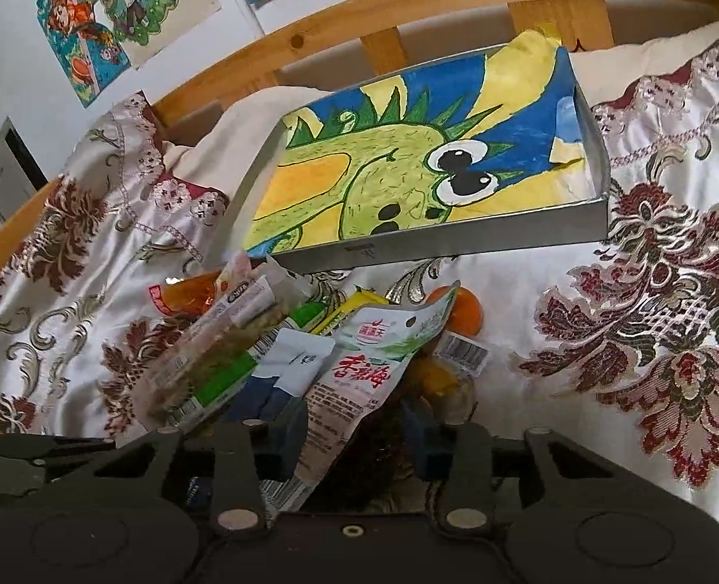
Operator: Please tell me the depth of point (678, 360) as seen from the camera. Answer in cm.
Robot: approximately 11.7 cm
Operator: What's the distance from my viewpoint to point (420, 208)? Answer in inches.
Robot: approximately 11.5 in
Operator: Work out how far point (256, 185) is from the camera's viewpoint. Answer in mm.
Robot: approximately 427 mm
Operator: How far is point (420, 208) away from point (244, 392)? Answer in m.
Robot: approximately 0.184 m
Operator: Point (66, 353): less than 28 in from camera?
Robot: yes
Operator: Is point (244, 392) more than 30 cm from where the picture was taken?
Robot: no
